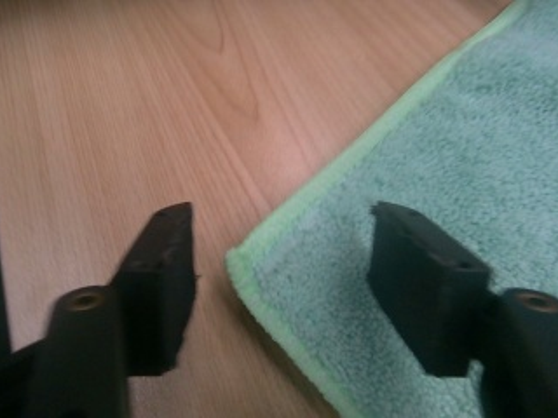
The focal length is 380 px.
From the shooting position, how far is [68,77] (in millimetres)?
155

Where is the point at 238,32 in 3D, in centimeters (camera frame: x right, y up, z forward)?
(-1.8, 7.8, 16.6)

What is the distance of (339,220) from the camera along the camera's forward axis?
0.126 metres

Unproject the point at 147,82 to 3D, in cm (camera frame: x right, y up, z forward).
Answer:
(-5.5, 5.2, 15.3)

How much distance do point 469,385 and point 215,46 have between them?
0.492 ft

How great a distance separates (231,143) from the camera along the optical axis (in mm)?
139

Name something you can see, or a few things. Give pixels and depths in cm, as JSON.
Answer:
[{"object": "cloth", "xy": [510, 148], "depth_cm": 13.8}]

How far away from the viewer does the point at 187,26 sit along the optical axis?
0.168m

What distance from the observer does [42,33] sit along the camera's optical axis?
0.548ft

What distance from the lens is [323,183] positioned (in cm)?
13.1

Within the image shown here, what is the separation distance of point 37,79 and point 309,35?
0.389ft

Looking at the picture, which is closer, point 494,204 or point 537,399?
point 537,399

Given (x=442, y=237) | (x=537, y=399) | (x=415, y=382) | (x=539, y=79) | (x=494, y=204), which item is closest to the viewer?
(x=537, y=399)

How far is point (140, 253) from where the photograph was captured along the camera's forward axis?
72 millimetres

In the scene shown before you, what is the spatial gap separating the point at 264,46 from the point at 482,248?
11.4 centimetres

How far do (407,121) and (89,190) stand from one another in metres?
0.118

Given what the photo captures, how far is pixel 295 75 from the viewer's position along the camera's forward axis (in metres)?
0.154

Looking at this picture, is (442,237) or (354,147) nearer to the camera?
(442,237)
